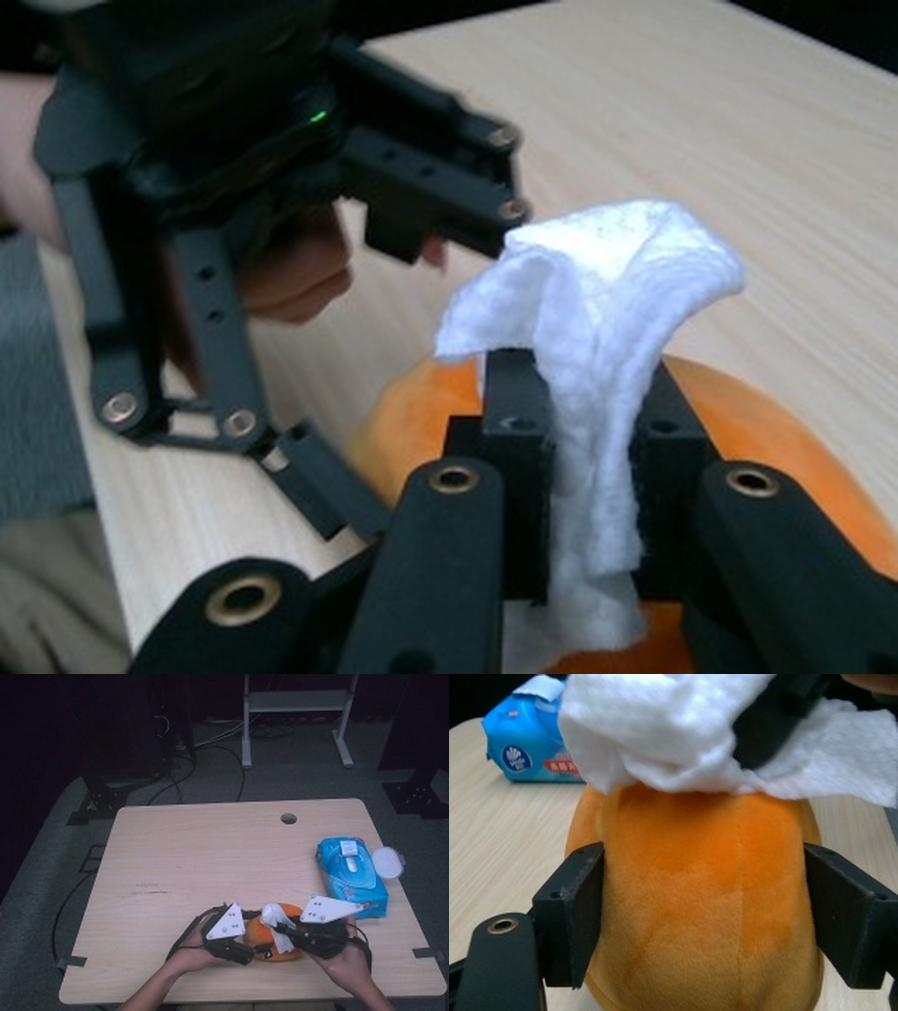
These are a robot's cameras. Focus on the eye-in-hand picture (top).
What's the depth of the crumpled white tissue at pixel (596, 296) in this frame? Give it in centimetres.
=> Approximately 8.6 centimetres.
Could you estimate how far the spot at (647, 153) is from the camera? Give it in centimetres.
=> Approximately 38.3 centimetres.
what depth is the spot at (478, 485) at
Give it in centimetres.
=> Approximately 6.6 centimetres.
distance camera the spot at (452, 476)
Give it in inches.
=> Approximately 2.7 inches.
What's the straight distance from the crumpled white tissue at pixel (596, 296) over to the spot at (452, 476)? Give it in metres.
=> Approximately 0.034 metres.
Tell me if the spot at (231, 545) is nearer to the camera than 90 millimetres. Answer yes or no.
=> No.
